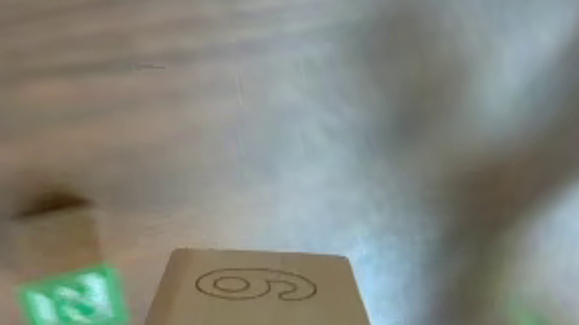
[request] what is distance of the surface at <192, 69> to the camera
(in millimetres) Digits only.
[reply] 212
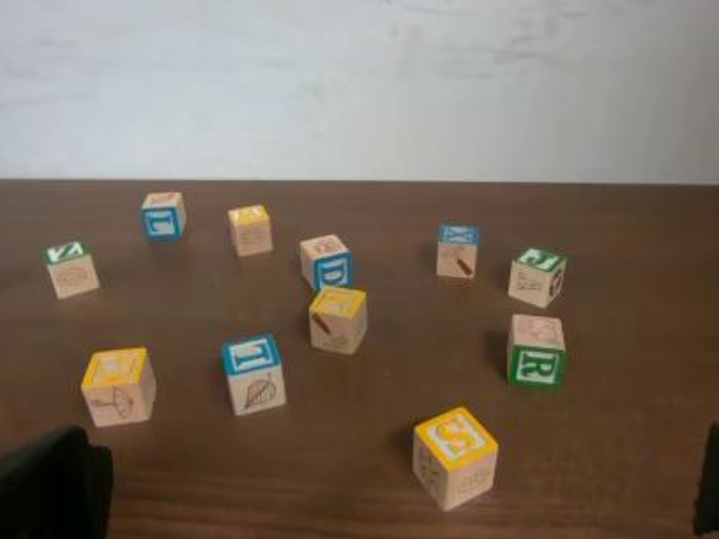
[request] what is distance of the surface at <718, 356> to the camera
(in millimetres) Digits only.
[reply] 365
